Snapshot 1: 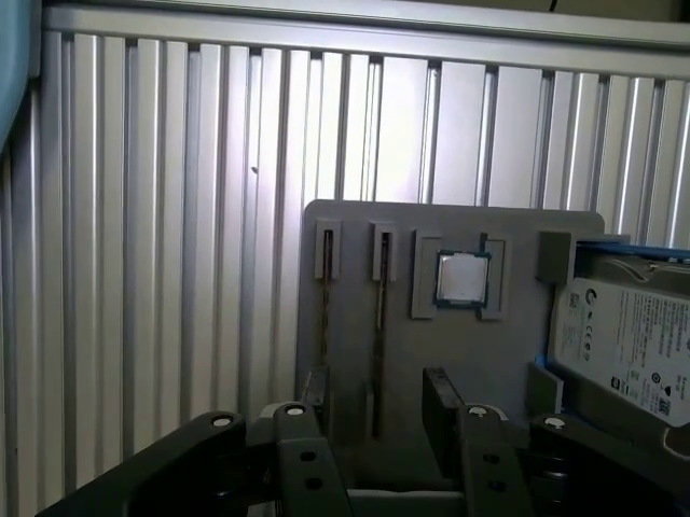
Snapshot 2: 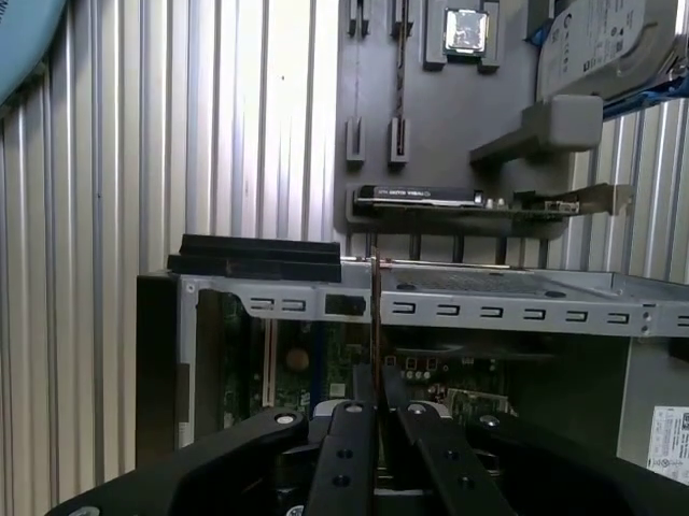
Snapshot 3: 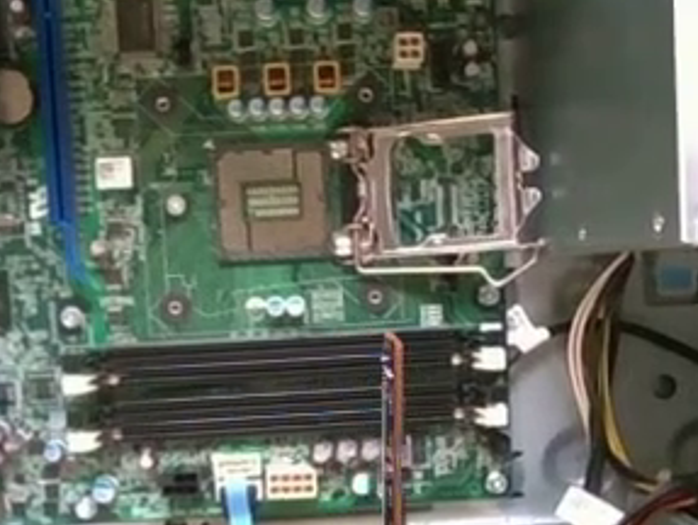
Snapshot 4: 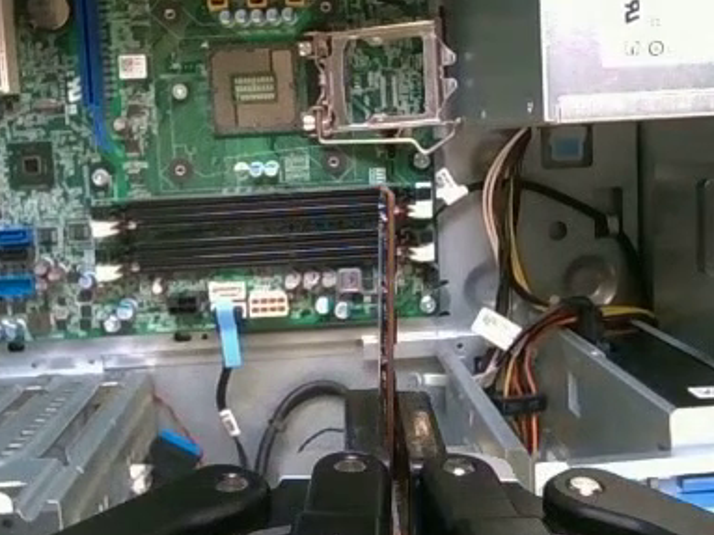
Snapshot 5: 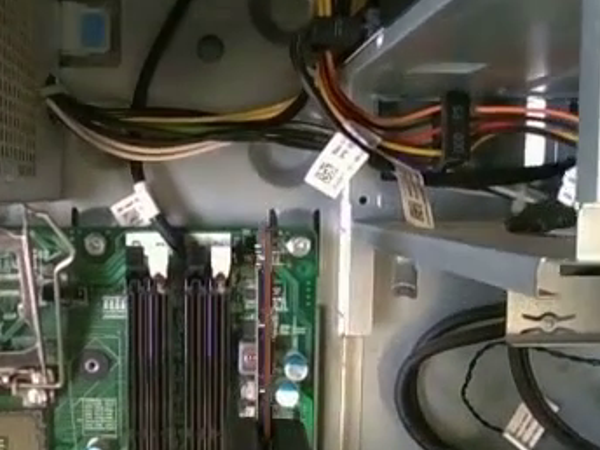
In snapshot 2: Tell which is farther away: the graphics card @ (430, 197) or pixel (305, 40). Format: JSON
{"result": "pixel (305, 40)"}
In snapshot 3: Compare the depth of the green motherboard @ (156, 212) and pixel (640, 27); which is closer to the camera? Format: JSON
{"result": "pixel (640, 27)"}
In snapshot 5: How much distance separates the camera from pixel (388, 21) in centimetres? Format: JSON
{"result_cm": 16.4}
